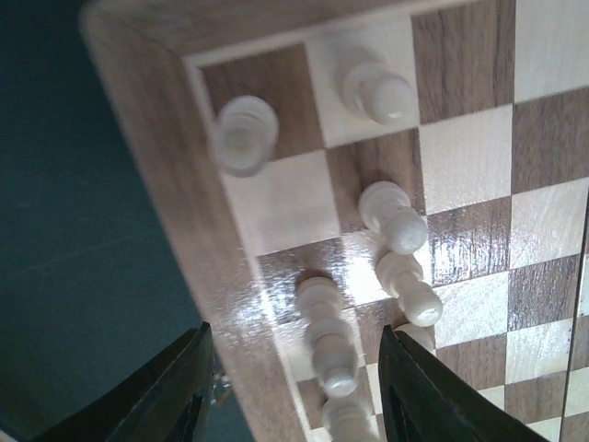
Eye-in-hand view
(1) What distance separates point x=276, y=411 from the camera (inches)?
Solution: 6.1
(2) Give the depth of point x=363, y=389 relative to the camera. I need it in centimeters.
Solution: 15.3
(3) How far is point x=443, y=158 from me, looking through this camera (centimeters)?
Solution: 11.5
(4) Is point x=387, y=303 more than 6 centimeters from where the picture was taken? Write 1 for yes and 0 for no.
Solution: 1
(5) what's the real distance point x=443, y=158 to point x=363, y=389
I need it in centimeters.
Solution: 10.1
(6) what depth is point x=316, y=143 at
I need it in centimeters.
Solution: 11.0
